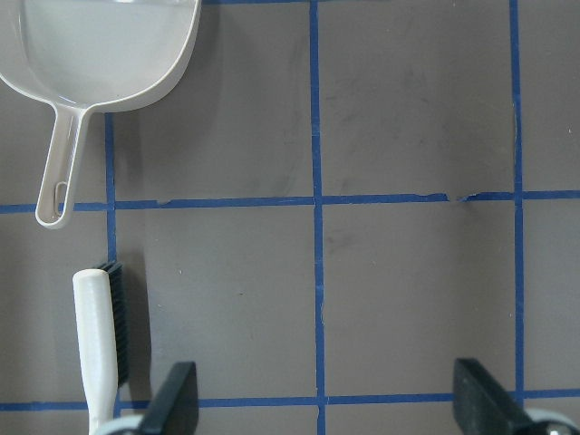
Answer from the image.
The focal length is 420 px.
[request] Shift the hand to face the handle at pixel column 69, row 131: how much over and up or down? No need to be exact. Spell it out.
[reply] Two hundred forty-two millimetres left, one hundred twenty-one millimetres up.
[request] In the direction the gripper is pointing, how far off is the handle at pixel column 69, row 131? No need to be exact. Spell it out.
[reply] Two hundred eighty-three millimetres.
